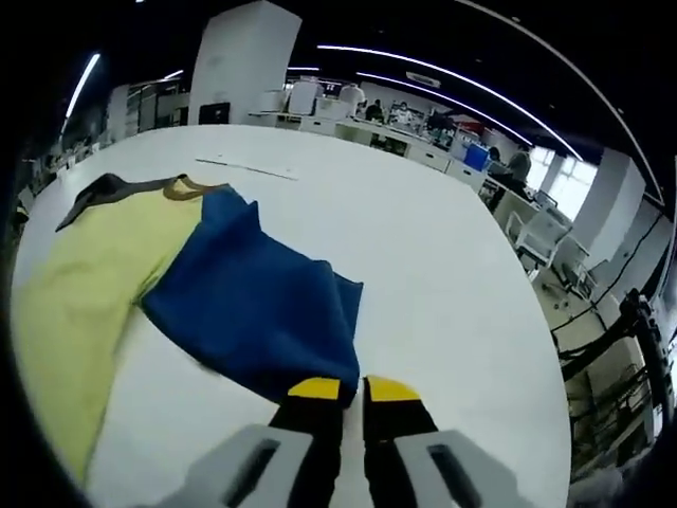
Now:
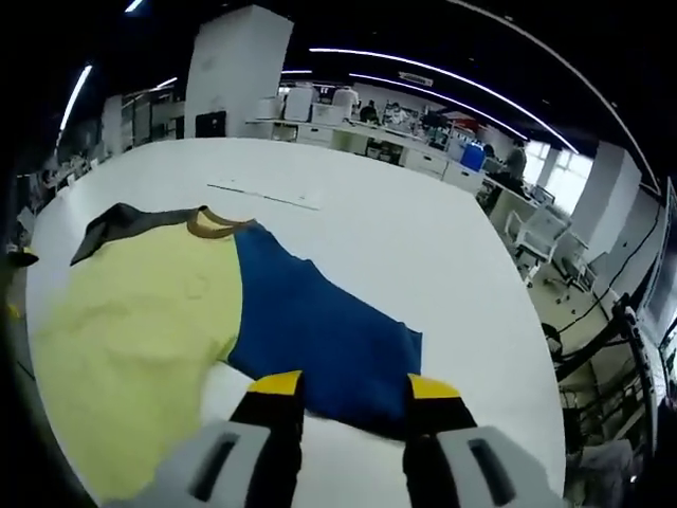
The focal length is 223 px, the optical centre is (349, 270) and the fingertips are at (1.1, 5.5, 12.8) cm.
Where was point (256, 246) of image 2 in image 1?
[222, 205]
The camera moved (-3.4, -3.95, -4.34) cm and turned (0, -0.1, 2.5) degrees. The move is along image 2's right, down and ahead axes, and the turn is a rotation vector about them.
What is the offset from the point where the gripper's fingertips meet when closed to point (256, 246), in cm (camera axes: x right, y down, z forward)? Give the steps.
Same point in image 1: (222, 205)
Lens distortion: too large to triangulate
Estimated depth ≈ 27.9 cm
Right of the camera ≈ -12.4 cm
Down from the camera ≈ -3.3 cm
From the fingertips = (right, down, depth) - fingertips = (-12.4, -3.3, 27.9) - (1.1, 5.5, 12.8) = (-13.5, -8.8, 15.1) cm
Between the fingers? no
